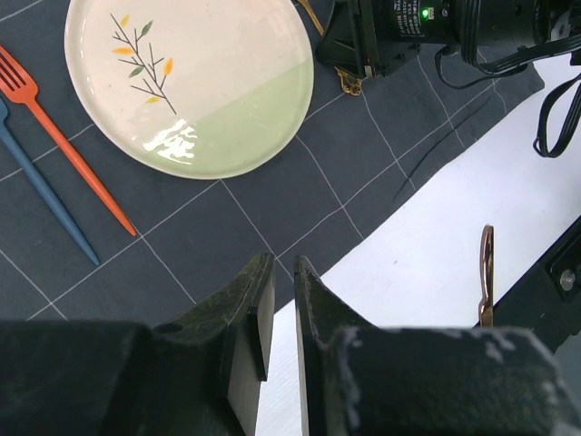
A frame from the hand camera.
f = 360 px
**Question:** Need depth of the surface at (225, 108) from the camera. Use inches. A rough figure will do.
**Answer:** 13 inches

**Question:** How far back from the lens is the surface at (175, 66)? Use inches. A rough figure will do.
**Answer:** 12 inches

**Question:** The surface at (297, 79) is how far from the camera? Use inches. A rough figure will do.
**Answer:** 14 inches

**Question:** Is the surface at (179, 181) in excess of 5.9 inches from the lens? Return a boolean.
**Answer:** true

**Question:** How far does the surface at (388, 311) lie from the point of view of this shot? Use inches. A rough figure will do.
**Answer:** 16 inches

**Question:** Answer this for the image: the surface at (477, 119) closer to the camera than the surface at (280, 340)? Return a boolean.
**Answer:** false

**Question:** how far between the surface at (388, 311) and the surface at (175, 66)
Use inches. A rough figure will do.
**Answer:** 13 inches

